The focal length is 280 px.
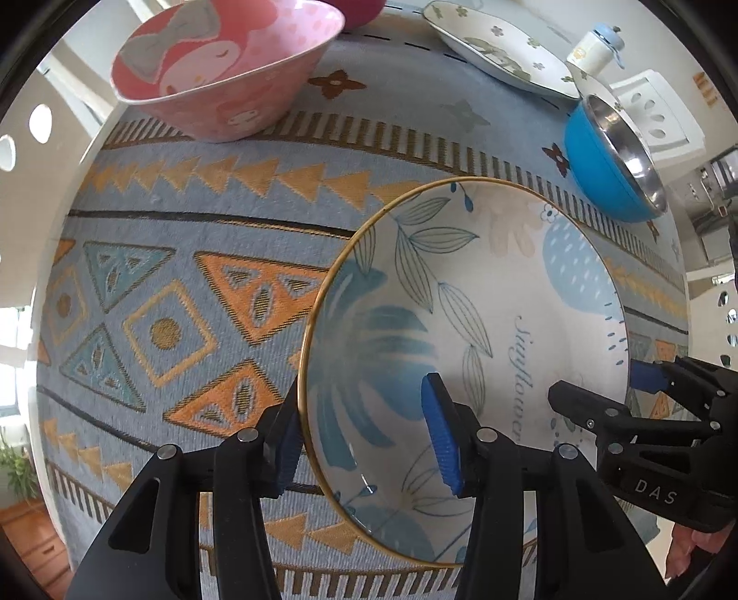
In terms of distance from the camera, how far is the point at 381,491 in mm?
102

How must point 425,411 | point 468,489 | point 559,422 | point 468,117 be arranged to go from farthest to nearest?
point 468,117, point 559,422, point 425,411, point 468,489

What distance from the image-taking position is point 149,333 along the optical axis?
114mm

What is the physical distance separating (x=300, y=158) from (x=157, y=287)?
106 millimetres

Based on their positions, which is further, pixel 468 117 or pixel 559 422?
pixel 468 117

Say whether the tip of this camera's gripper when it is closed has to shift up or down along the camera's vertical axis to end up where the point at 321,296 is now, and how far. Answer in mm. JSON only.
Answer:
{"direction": "up", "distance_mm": 39}

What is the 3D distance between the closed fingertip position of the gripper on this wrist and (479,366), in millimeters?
58

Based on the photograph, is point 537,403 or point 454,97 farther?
point 454,97

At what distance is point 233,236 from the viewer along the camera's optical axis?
129mm

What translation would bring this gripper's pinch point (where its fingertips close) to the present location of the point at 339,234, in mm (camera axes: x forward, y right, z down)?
(7, -13, -72)

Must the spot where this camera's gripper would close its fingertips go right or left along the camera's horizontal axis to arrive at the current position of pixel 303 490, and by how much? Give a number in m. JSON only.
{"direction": "left", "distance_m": 0.030}

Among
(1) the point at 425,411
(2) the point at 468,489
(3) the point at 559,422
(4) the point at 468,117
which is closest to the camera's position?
(2) the point at 468,489

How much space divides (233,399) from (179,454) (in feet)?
0.178

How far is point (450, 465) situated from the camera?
0.072 metres

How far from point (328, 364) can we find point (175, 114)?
0.136 meters

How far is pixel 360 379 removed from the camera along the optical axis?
116 mm

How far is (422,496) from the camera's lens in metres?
0.107

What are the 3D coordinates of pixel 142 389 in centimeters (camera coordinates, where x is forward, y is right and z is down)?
(10.9, -11.6, 4.2)

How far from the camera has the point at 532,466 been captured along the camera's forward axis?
6.4cm

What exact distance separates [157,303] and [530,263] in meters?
0.206

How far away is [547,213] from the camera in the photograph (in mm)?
131

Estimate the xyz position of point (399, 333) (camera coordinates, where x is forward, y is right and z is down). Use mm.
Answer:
(126, 15, 11)

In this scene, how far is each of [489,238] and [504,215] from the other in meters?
0.016

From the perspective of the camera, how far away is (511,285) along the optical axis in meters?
0.141

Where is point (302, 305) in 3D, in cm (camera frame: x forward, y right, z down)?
(12.9, -2.9, -0.1)

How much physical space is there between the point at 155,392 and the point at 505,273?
19.6cm

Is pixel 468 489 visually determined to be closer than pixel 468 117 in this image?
Yes
